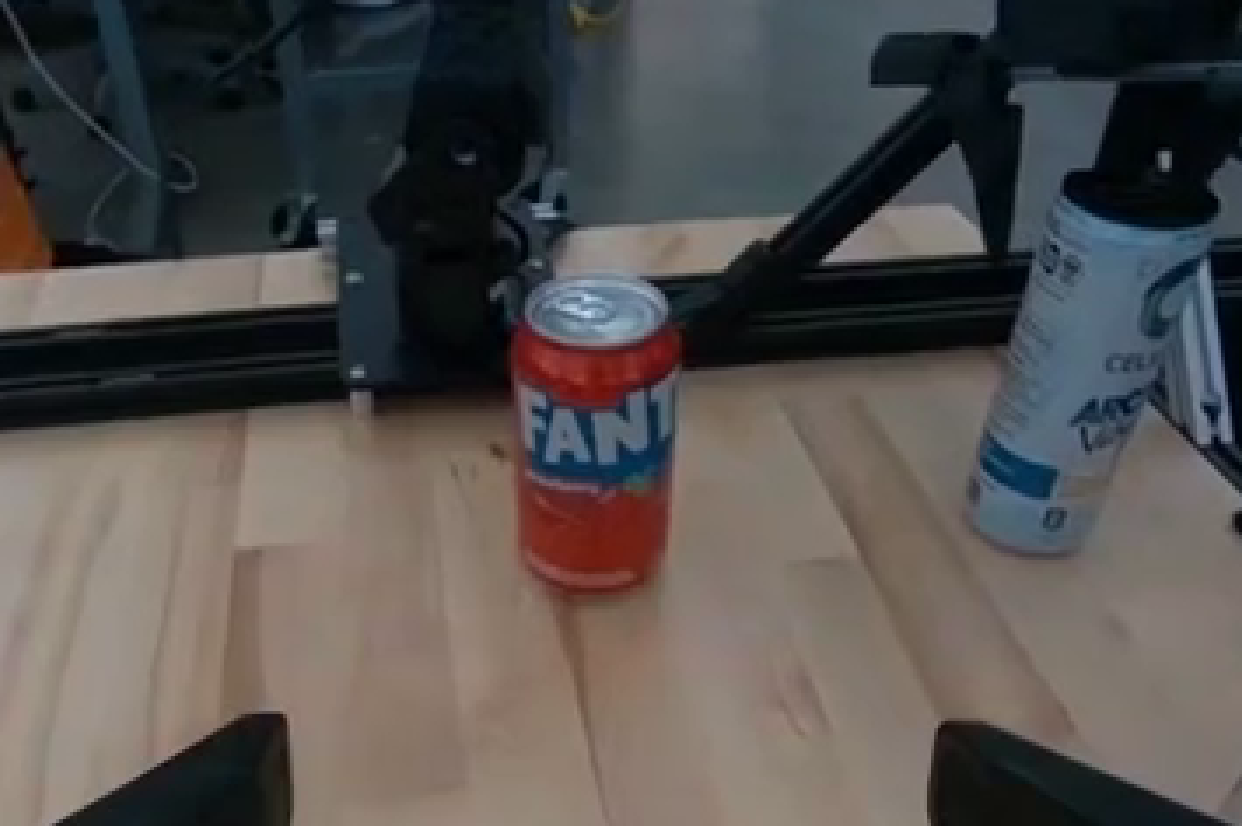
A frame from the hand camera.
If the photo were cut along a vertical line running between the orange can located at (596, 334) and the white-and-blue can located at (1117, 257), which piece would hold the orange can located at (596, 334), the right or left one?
Left.
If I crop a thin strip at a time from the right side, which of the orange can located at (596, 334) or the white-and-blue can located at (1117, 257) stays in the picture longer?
The orange can.
